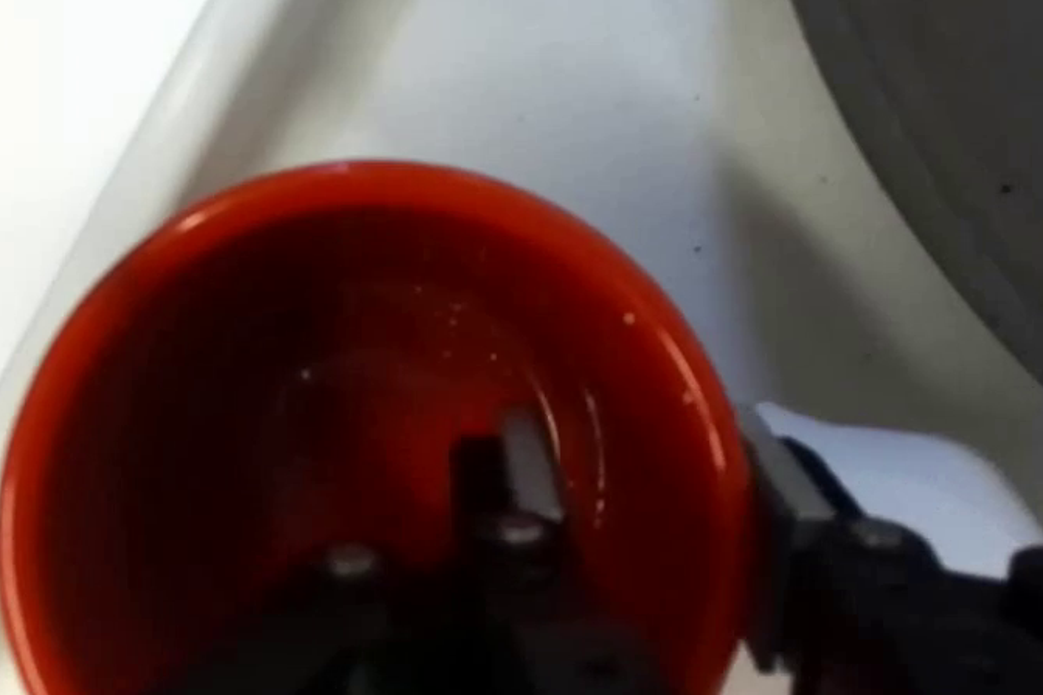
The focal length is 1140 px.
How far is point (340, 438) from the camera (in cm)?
19.8
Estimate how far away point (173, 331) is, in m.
0.163
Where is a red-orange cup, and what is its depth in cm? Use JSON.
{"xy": [367, 304], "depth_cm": 19.3}
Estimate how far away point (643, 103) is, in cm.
22.2
